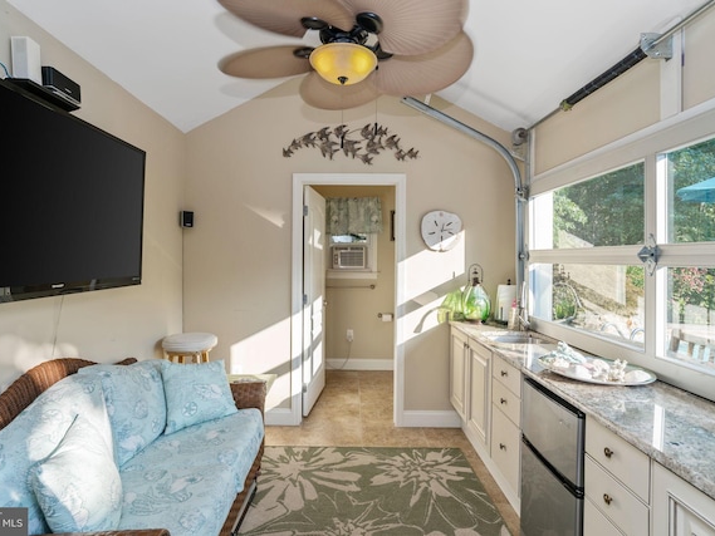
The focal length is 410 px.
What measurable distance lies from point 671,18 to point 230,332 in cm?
326

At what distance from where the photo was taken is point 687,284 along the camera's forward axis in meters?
1.81

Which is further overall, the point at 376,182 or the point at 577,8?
the point at 376,182

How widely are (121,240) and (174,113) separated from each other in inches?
51.3

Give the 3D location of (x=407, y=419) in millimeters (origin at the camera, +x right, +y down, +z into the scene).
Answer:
(411, 1259, 3375)

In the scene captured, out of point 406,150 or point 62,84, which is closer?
point 62,84

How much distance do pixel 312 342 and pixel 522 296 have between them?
1.77 metres

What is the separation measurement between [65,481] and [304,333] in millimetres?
2285

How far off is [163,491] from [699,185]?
2491 mm

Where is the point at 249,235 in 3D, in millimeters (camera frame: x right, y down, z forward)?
(-900, -270, 3330)

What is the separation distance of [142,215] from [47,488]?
1.54 metres

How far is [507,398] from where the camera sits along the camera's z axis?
2.31 m

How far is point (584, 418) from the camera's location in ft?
5.08

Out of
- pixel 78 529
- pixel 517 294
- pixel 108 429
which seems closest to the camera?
pixel 78 529

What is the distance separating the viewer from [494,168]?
11.0 ft

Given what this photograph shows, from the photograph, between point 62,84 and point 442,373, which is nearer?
point 62,84

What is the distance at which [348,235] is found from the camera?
5046mm

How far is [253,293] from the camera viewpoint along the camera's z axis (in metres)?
3.34

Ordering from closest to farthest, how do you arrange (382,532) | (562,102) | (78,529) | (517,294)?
(78,529) < (382,532) < (562,102) < (517,294)

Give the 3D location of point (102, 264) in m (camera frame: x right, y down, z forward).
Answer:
(-1.26, -0.02, 1.95)

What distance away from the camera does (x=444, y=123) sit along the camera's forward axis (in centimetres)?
329

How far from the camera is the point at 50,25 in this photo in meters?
1.81

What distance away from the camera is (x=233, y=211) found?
10.9 ft
